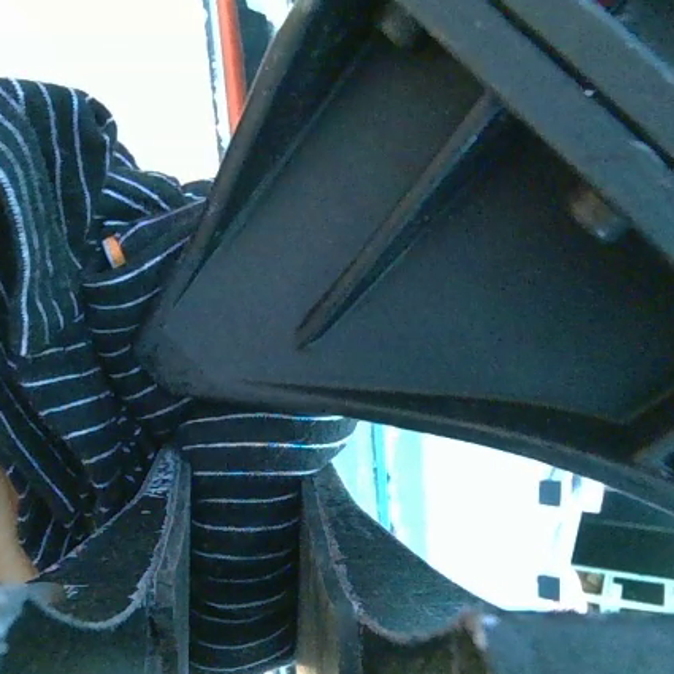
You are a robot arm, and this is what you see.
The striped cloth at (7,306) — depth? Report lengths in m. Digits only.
0.110
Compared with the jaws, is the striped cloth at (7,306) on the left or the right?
left
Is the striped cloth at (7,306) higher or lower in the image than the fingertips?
higher
